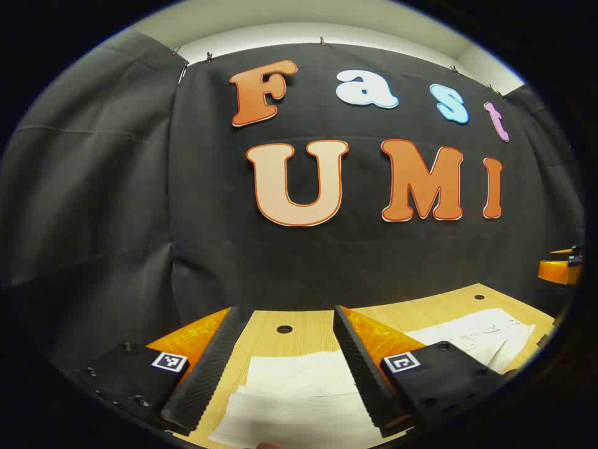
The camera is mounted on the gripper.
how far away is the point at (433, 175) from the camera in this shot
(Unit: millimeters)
Close to 605 millimeters.

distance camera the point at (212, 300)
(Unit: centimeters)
I'd estimate 63.8 centimeters.

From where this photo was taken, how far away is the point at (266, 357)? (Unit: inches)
17.6 inches from the camera.

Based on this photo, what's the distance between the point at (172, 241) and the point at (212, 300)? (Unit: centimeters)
roughly 28.7 centimeters

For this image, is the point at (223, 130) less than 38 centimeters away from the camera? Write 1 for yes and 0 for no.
0

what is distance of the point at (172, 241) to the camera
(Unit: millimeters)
Estimated at 577 millimeters.

